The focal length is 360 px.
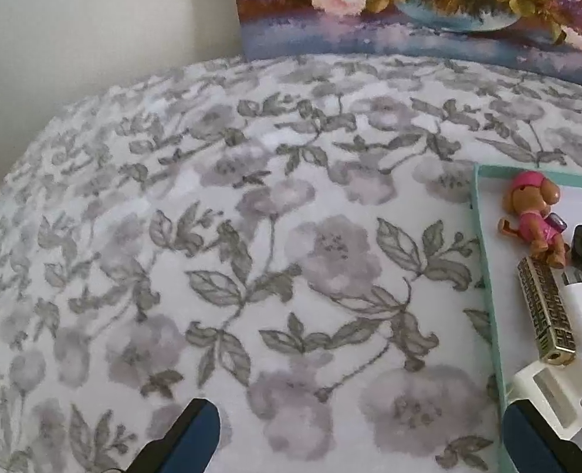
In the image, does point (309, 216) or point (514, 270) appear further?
point (309, 216)

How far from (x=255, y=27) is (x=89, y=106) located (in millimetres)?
366

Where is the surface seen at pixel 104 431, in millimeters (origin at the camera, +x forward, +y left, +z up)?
(217, 149, -134)

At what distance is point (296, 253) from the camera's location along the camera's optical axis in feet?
0.89

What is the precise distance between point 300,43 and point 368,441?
50.6cm

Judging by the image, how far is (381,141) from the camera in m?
0.33

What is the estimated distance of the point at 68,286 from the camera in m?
0.31

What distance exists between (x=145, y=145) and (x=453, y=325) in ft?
1.34

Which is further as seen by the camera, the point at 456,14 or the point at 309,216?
the point at 456,14

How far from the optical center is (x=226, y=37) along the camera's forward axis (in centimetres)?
56.3

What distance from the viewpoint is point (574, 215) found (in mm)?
234

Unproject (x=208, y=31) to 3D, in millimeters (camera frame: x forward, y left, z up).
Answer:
(558, 160, 366)

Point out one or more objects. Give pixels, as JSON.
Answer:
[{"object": "pale wall", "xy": [67, 5]}]

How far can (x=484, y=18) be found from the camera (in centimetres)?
36.9

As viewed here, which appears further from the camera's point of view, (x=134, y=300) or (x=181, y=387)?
(x=134, y=300)

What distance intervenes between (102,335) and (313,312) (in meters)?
0.18

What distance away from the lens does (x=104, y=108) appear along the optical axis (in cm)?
56.7

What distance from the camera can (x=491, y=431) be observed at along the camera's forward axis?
0.16 m
